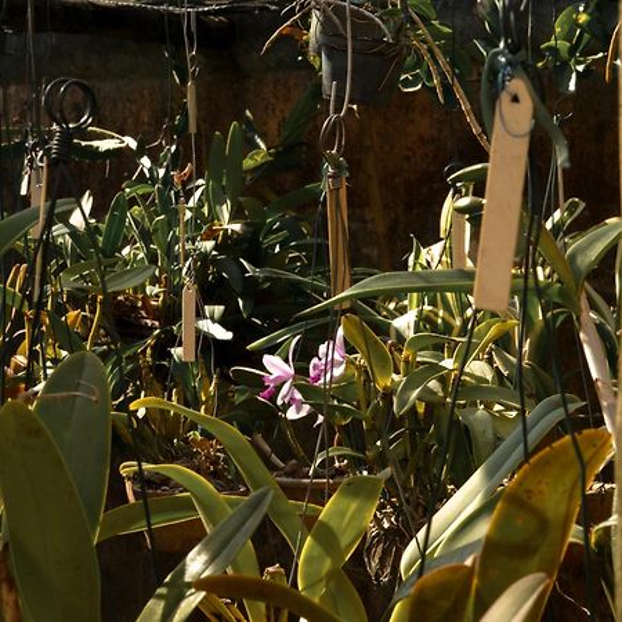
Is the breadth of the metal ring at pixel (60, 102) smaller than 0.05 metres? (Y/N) Y
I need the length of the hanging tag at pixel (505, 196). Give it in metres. approximately 0.12 metres
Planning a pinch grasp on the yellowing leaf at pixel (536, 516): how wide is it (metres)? approximately 0.04 metres
